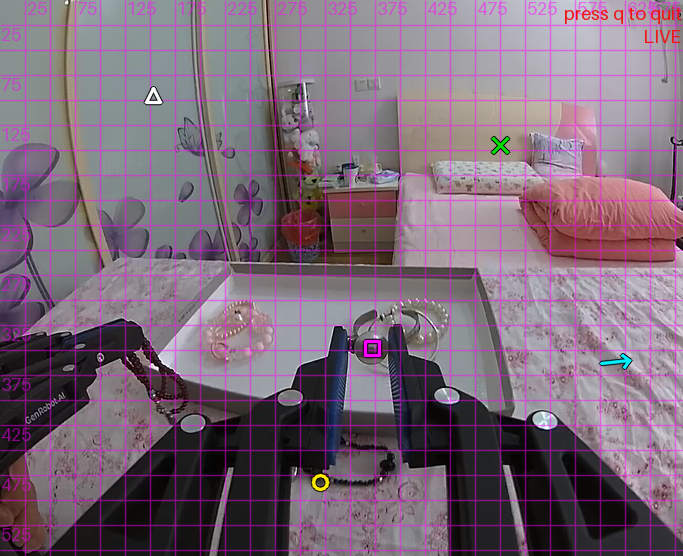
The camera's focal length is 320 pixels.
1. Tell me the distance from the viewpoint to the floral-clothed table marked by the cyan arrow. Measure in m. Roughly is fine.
The z-distance from the camera to the floral-clothed table marked by the cyan arrow is 0.21 m.
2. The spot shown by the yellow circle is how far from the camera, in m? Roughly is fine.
Relative to the camera, the spot shown by the yellow circle sits at a depth of 0.19 m.
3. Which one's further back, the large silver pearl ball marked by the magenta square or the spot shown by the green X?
Of the pair the large silver pearl ball marked by the magenta square and the spot shown by the green X, the one farther out is the spot shown by the green X.
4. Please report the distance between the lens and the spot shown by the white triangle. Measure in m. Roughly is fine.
The distance from the camera to the spot shown by the white triangle comes out to 1.00 m.
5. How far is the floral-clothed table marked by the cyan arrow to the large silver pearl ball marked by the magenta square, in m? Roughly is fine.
The estimated distance from the large silver pearl ball marked by the magenta square to the floral-clothed table marked by the cyan arrow is 0.29 m.
